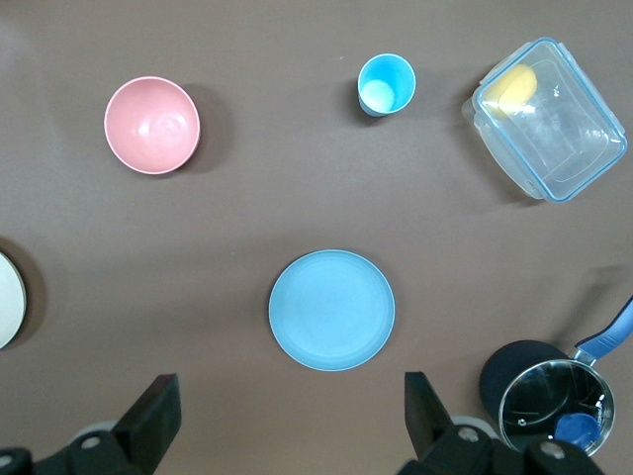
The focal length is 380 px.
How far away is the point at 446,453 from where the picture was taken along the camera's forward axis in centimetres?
9.6

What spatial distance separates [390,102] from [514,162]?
0.20 m

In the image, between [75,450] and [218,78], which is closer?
[75,450]

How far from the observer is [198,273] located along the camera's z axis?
61.8 cm

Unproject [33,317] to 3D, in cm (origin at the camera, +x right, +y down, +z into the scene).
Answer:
(-47.2, 12.9, 62.6)

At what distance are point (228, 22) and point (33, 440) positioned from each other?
2.505 ft

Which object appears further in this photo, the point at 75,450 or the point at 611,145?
the point at 611,145

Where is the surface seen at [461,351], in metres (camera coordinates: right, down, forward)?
(0.237, 0.188, 0.634)

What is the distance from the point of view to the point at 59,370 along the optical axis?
25.11 inches

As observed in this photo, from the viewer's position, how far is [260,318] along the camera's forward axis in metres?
0.63

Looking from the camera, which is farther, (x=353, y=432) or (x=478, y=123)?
(x=353, y=432)

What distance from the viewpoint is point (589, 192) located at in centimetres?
59.9

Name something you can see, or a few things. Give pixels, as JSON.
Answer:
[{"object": "clear lidded container", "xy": [554, 123]}]

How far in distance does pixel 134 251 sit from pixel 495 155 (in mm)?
578

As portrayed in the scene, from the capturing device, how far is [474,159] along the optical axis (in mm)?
593

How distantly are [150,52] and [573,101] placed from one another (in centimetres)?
62.3

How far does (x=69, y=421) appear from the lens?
64.9 cm

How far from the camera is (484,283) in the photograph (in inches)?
24.38
